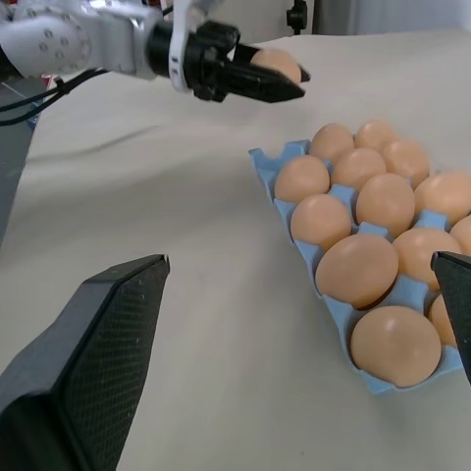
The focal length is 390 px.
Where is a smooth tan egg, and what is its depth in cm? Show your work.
Pixel: (393, 342)
Opposite edges: (355, 327), (438, 362)
Span in the image = √((438 − 355)² + (362 − 327)²) = 90 px
Actual span ≈ 4.4 cm
Distance = focal length × actual span ÷ span in the image = 390 × 4.4 ÷ 90 = 19.1 cm
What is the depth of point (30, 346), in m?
0.06
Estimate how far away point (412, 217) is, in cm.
27.9
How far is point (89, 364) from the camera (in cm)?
6.1
